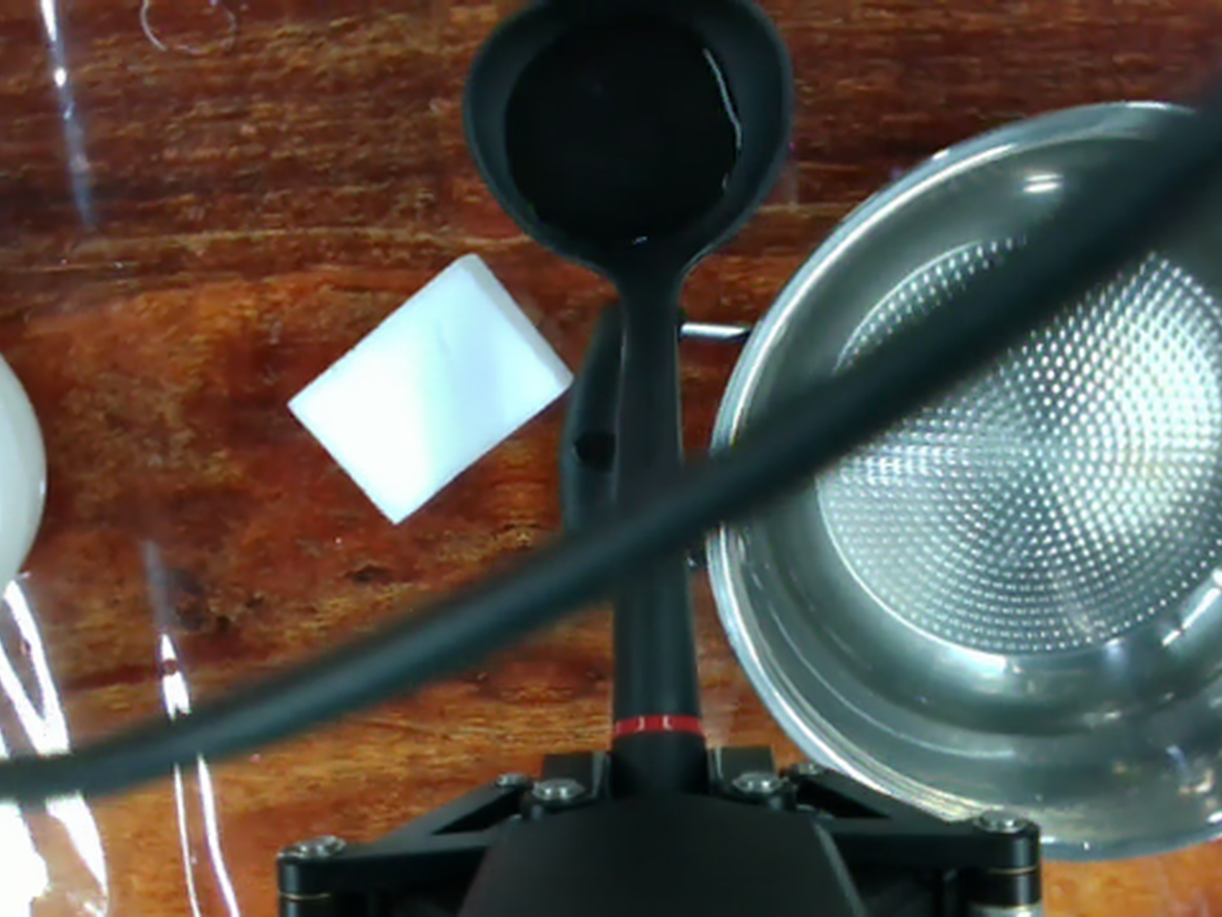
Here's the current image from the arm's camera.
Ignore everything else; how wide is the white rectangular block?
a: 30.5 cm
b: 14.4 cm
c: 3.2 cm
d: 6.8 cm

d

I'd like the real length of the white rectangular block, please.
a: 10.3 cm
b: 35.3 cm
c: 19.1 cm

a

